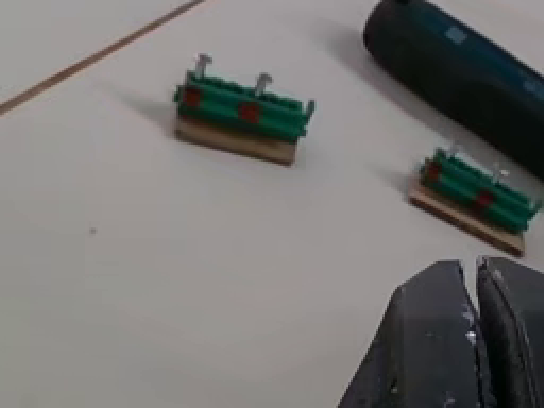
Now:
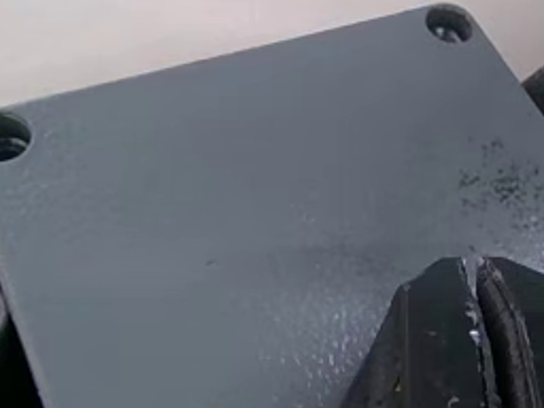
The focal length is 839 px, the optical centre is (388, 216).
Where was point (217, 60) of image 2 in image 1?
hidden
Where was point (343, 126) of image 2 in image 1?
out of view
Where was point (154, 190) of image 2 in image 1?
out of view
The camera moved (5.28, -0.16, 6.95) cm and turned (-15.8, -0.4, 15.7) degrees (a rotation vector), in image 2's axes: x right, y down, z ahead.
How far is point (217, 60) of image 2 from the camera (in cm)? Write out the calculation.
Same point in image 1: hidden, so can't triangulate
Depth ≈ 11.9 cm
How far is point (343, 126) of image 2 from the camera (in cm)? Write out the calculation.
Same point in image 1: out of view, so can't triangulate
Depth ≈ 11.8 cm
